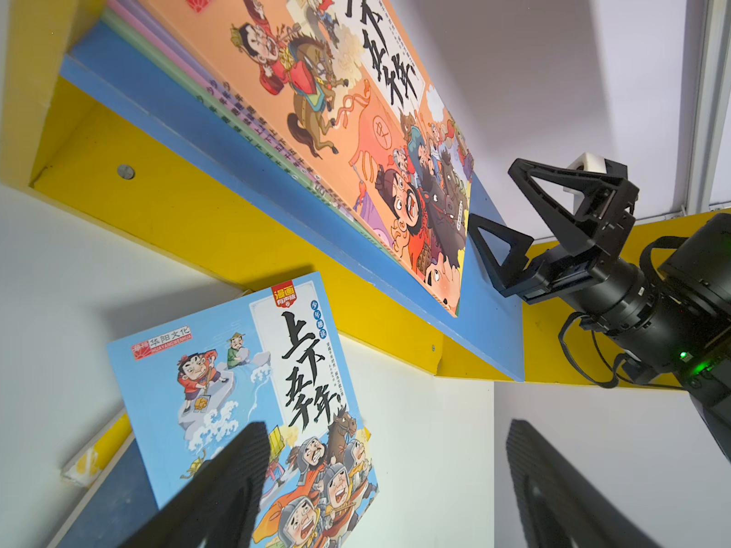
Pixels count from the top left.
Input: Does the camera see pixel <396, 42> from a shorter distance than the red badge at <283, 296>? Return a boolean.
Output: true
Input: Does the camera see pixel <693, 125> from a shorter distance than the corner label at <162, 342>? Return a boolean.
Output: false
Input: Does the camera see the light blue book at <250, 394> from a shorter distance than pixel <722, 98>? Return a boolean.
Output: true
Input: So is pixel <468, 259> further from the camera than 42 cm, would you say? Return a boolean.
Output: false
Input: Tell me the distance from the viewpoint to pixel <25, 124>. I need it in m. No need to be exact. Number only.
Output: 0.14
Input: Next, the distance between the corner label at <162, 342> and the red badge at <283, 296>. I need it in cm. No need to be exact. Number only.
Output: 10
